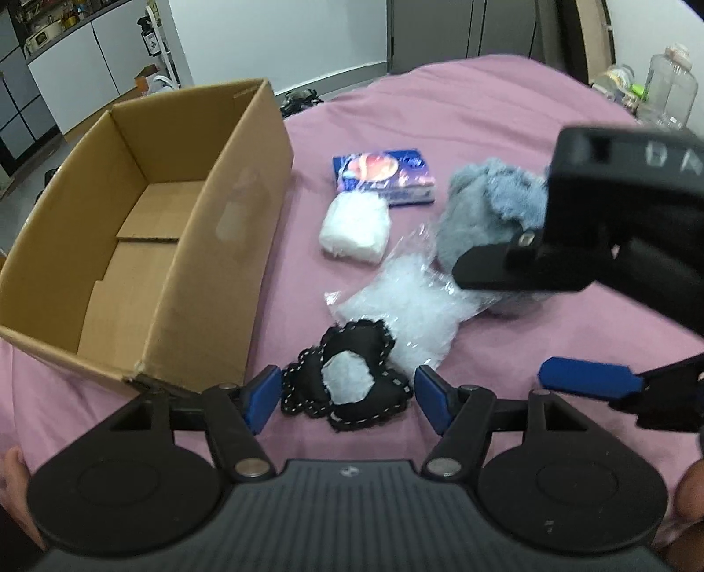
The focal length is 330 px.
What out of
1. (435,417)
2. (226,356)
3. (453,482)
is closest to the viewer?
(453,482)

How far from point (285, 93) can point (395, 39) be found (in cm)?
58.7

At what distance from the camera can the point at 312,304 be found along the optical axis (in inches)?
7.73

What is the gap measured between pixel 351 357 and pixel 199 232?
9.1cm

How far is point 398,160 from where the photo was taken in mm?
230

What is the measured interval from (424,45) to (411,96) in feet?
3.754

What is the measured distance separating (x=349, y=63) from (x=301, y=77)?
0.241 meters

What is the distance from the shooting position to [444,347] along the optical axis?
0.162 meters

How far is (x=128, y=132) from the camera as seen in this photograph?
0.206 meters

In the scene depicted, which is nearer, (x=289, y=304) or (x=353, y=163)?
(x=289, y=304)

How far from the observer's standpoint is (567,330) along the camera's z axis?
0.548 feet

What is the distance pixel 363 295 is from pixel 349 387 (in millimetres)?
51

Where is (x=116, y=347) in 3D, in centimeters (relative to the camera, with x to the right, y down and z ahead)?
(-16.2, 3.8, 18.5)

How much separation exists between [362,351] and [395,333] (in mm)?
19

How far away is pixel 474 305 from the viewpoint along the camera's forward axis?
163mm

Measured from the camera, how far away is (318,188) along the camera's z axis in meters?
0.246

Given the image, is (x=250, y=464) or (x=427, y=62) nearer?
(x=250, y=464)

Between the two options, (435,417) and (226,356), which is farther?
(226,356)

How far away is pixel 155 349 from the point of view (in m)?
0.102

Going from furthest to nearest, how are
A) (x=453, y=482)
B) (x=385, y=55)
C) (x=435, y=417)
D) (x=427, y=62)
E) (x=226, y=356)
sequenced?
(x=385, y=55) → (x=427, y=62) → (x=226, y=356) → (x=435, y=417) → (x=453, y=482)

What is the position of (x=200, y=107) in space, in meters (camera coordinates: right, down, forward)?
(-0.108, -0.136, 0.193)

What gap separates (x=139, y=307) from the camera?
20.0 centimetres

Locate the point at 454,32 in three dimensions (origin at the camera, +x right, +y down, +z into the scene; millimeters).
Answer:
(401, -993, 903)
